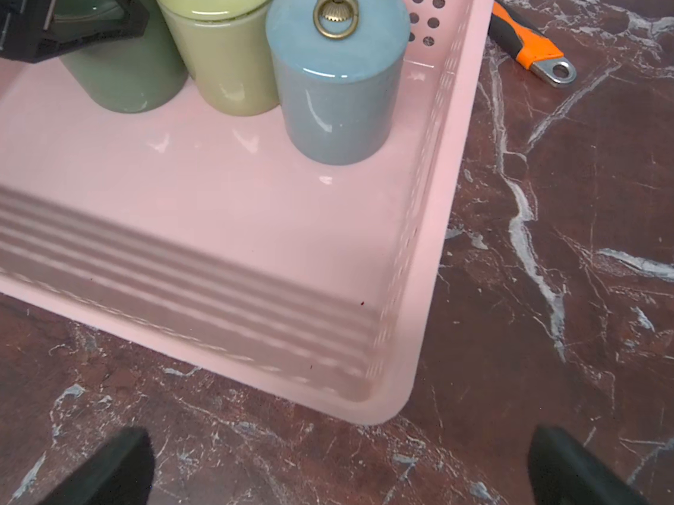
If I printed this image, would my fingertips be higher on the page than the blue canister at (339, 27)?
Nope
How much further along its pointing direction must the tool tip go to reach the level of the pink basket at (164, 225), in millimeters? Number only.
174
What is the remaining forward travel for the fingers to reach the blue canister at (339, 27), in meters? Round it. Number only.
0.16
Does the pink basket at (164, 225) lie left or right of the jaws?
left
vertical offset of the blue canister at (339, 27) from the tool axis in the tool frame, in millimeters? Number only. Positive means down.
-78
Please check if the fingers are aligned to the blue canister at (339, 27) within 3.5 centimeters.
Nope
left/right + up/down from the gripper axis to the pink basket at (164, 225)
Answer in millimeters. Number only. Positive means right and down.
(-118, 35)
